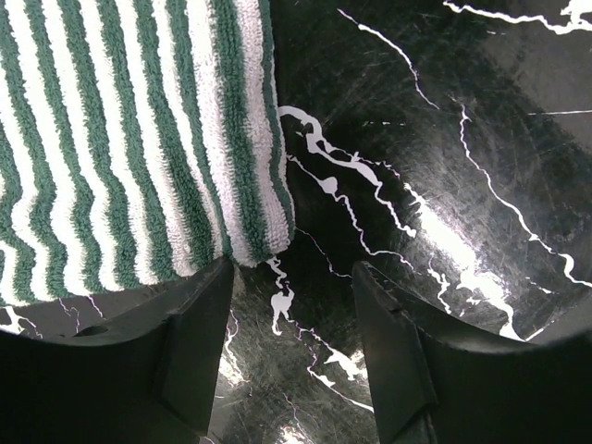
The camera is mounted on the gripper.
In the left-right direction, how far is the striped towel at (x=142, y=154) from the fingers? Report lengths in centimetres. No need to be exact.
6 centimetres left
How much more must the gripper move forward for its fingers to be level with the striped towel? Report lengths in centimetres. No need to be exact.
about 3 centimetres
